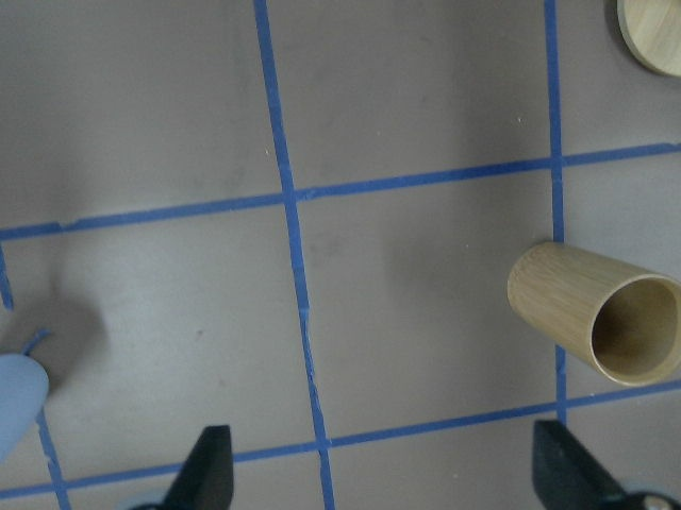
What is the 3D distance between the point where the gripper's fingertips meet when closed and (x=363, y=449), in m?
0.34

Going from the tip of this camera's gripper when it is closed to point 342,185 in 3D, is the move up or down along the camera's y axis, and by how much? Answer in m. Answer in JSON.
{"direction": "up", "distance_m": 0.117}

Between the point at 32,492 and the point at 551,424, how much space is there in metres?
0.50

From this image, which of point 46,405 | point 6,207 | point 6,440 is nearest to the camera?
point 6,440

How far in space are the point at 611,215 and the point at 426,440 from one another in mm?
273

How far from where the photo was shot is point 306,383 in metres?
0.46

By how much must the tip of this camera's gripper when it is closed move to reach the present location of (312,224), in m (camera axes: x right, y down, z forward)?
(-0.038, -0.084, 0.266)

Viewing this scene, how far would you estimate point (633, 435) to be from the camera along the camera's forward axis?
501 millimetres

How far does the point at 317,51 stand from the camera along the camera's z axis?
39.8 cm

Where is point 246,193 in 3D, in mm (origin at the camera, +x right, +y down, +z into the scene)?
(-81, -51, 416)

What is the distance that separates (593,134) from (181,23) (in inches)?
14.04

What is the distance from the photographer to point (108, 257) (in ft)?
1.37

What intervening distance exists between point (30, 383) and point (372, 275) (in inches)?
11.68

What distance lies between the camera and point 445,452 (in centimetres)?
48.4

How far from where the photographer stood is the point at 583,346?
0.34 metres

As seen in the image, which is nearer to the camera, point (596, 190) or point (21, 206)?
point (21, 206)

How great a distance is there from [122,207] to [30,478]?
0.883 feet

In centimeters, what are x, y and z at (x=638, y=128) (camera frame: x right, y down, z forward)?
(26.2, -11.3, 43.6)

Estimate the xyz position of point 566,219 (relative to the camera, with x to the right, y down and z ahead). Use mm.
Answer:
(202, -32, 447)

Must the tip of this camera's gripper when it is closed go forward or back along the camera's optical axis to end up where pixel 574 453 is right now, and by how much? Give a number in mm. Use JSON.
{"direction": "back", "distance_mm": 37}

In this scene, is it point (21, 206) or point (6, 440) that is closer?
point (6, 440)

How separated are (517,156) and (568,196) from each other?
61 mm

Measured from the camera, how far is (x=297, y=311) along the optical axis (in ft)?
1.45

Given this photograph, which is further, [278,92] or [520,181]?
[520,181]

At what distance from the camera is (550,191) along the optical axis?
1.444 ft

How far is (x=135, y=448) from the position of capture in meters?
0.45

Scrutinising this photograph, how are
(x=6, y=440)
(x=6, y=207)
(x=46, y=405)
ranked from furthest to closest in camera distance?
(x=46, y=405) → (x=6, y=207) → (x=6, y=440)
